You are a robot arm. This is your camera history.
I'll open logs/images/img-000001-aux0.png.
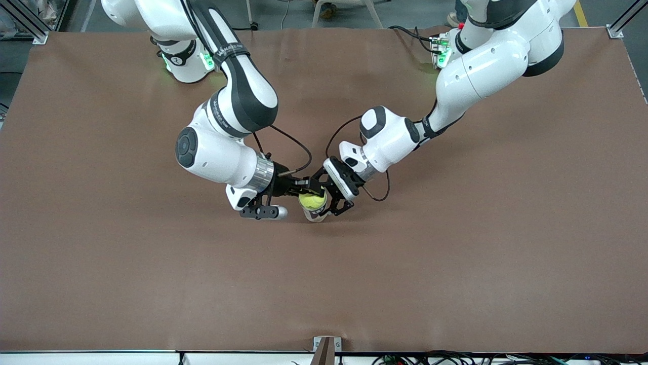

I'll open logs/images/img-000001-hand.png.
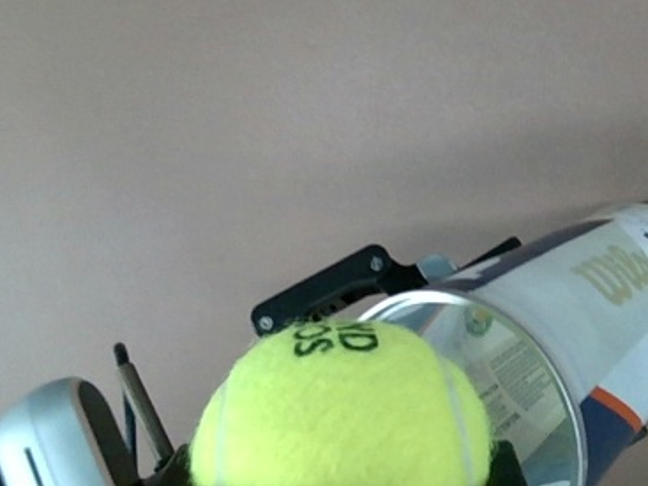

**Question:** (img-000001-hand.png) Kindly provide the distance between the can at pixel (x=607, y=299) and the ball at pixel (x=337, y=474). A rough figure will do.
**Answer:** About 12 centimetres.

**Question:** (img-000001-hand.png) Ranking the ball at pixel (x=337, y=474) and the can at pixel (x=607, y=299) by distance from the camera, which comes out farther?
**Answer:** The can is the more distant one.

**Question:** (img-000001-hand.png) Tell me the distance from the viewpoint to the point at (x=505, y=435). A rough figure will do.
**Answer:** About 17 centimetres.

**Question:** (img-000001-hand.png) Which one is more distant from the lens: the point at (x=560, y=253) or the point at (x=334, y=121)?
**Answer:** The point at (x=334, y=121) is the farther one.

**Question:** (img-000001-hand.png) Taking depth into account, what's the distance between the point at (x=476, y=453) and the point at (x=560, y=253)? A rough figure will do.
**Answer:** Best guess: 10 centimetres.

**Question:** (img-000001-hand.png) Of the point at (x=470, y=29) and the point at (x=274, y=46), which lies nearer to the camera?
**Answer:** Pretty sure it's the point at (x=470, y=29).

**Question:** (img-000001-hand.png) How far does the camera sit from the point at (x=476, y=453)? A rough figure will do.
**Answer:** The depth is 13 centimetres.

